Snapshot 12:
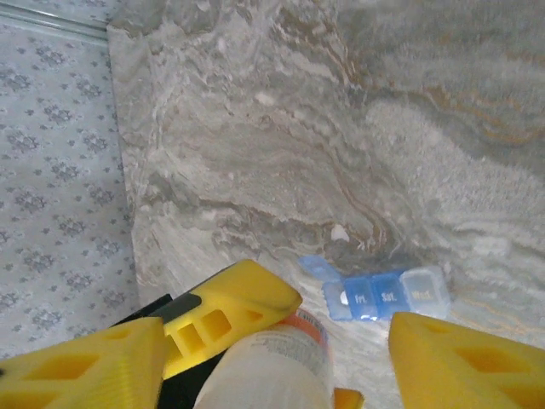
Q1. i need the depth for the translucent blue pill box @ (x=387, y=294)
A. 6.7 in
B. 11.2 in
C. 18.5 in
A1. B

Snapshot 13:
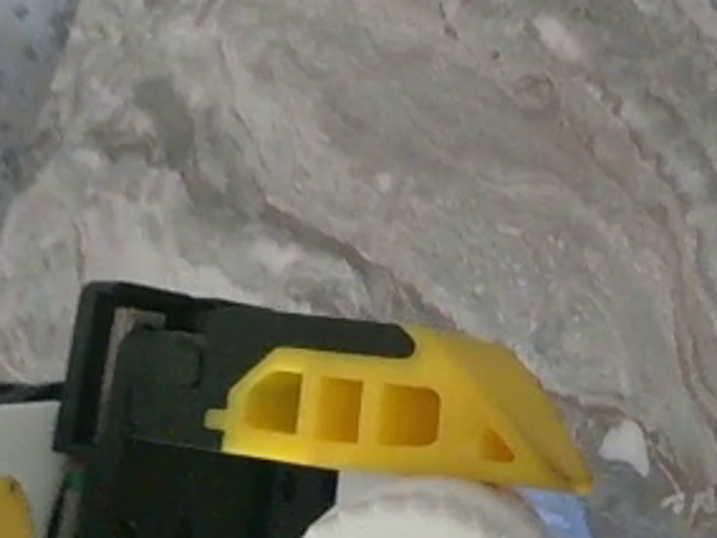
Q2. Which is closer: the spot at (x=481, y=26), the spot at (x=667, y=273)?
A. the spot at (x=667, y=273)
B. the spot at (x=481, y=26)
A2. A

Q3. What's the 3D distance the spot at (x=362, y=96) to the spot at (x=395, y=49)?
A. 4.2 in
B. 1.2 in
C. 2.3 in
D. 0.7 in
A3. B

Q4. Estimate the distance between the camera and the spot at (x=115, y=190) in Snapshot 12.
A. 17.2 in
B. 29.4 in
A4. B

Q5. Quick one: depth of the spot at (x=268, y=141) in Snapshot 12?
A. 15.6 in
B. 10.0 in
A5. A

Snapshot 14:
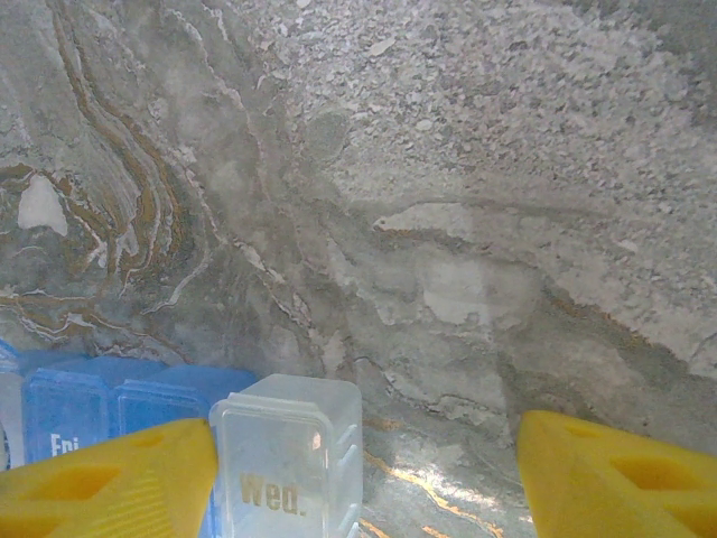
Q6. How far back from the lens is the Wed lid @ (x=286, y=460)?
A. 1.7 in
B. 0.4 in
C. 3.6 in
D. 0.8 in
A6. C

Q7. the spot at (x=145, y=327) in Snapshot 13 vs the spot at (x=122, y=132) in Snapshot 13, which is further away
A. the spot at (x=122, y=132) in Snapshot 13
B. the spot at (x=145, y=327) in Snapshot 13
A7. A

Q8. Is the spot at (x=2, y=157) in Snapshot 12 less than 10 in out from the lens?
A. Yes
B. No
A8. B

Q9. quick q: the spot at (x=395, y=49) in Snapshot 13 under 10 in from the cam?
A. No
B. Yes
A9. A

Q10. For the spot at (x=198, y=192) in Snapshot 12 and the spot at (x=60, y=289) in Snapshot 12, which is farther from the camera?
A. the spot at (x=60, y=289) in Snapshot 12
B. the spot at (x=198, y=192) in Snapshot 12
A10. A

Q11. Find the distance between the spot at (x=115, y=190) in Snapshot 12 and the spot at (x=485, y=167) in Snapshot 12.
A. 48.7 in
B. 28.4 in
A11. B

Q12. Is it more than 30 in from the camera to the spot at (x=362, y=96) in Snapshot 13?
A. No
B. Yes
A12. A

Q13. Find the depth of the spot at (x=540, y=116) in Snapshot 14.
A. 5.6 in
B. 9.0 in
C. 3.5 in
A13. C

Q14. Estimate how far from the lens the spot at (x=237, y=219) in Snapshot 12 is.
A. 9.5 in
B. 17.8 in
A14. B

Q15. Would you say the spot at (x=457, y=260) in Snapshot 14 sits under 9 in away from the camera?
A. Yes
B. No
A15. A

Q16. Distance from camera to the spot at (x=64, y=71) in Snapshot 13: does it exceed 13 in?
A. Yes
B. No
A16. A

